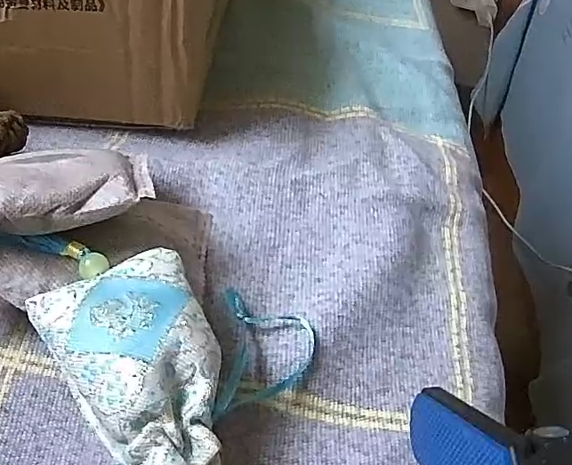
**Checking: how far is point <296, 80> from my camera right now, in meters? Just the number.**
0.324

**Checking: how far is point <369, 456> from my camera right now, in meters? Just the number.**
0.188

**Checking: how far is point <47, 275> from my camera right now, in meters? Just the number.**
0.198

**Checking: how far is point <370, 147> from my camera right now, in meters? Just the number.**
0.285

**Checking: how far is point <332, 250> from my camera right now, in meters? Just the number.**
0.243

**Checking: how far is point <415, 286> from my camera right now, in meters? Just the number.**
0.238

